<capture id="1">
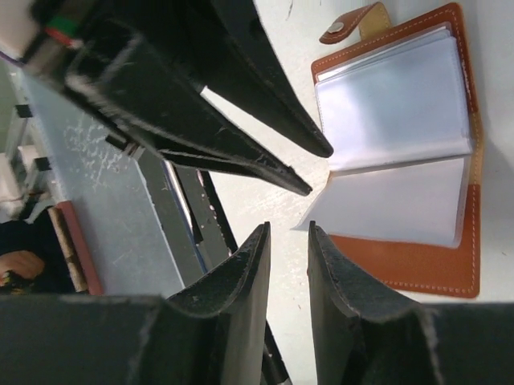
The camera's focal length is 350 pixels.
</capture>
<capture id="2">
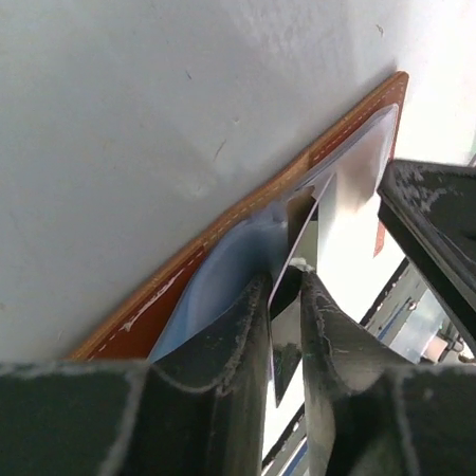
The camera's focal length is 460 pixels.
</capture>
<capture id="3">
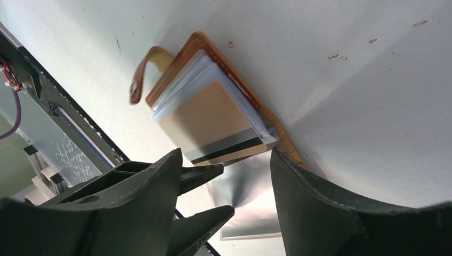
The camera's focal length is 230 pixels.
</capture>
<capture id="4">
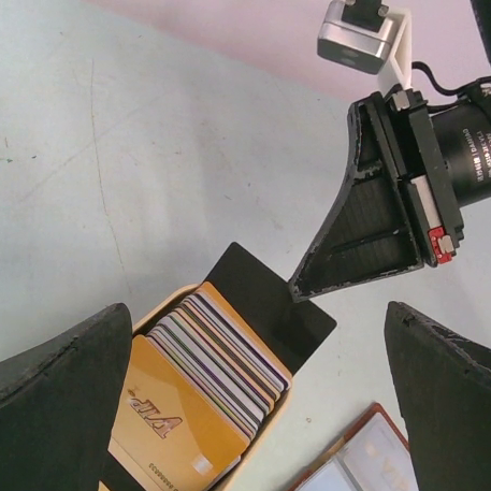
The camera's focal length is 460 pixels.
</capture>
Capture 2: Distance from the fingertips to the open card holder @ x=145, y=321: 2 inches.
